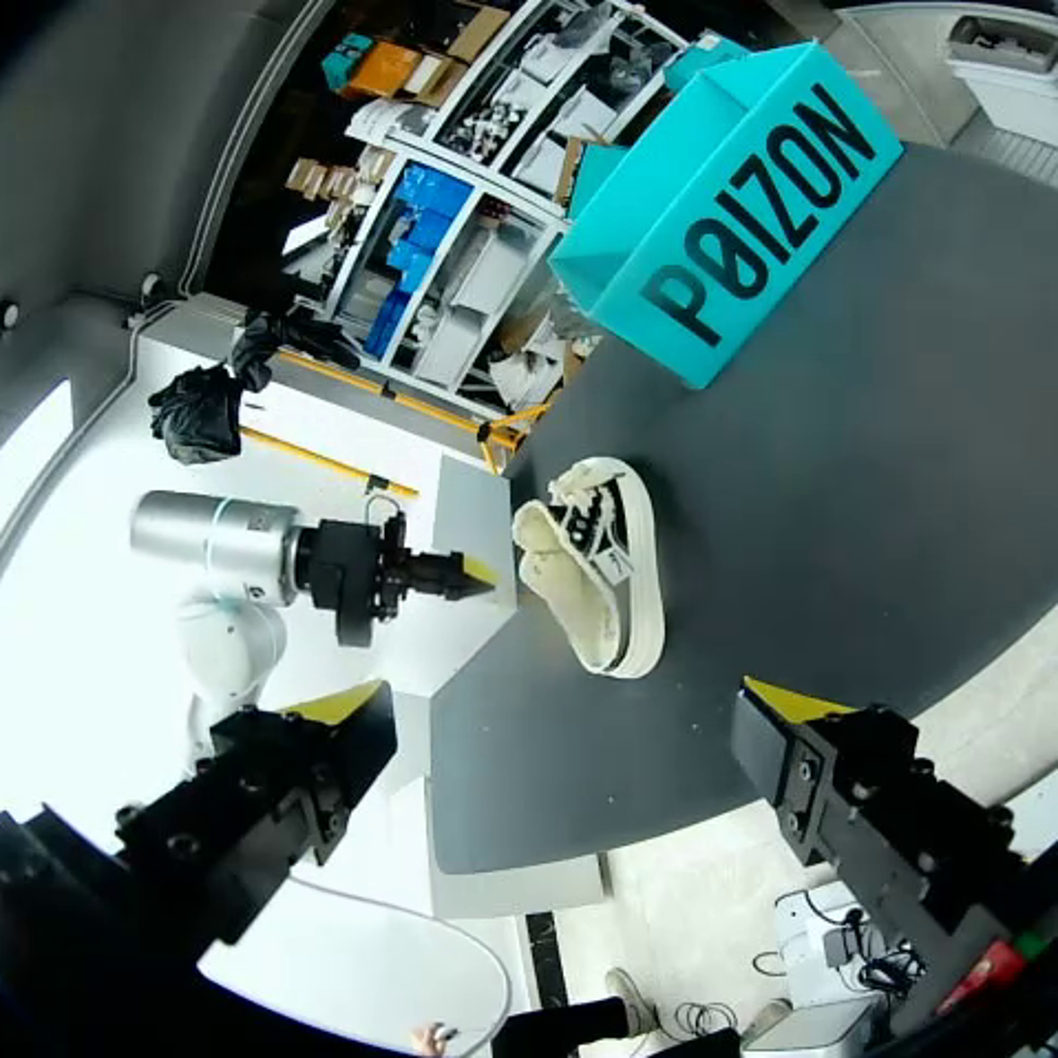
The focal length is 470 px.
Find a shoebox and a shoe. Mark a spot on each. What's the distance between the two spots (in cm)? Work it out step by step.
Shoebox: at (741, 208), depth ~ 32.9 cm
Shoe: at (593, 564), depth ~ 42.0 cm
Difference across the image ~ 35.0 cm
Depth difference = 42.0 - 32.9 = 9.1 cm
Distance = sqrt(difference across the image**2 + depth difference**2) = sqrt(35.0**2 + 9.1**2) = 36.2 cm
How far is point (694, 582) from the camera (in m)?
0.401
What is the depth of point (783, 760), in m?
0.074
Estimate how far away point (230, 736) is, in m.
0.066
